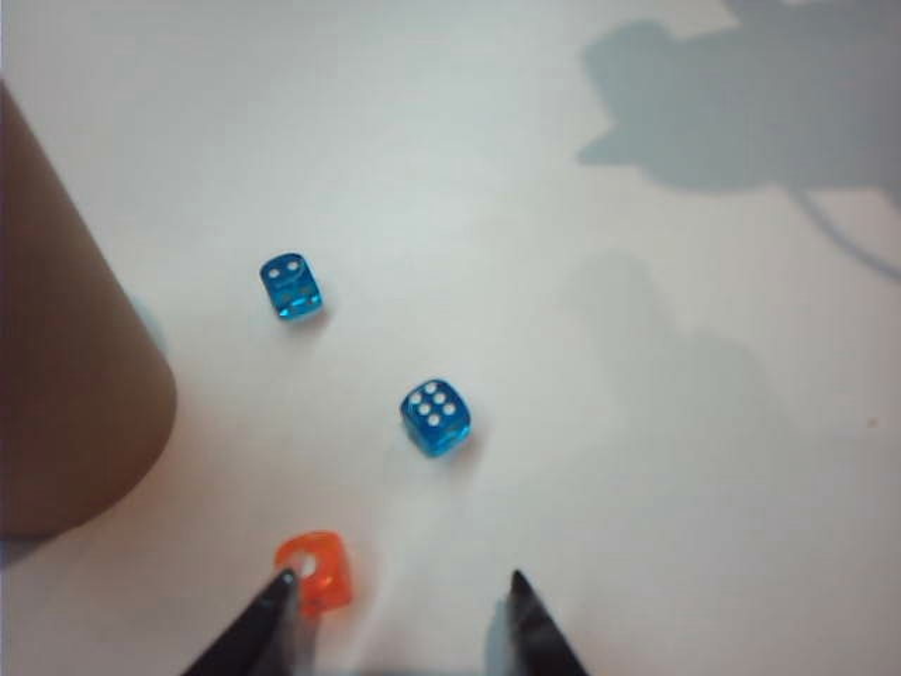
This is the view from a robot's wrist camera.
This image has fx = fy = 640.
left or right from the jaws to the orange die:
left
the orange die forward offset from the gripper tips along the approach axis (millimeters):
16
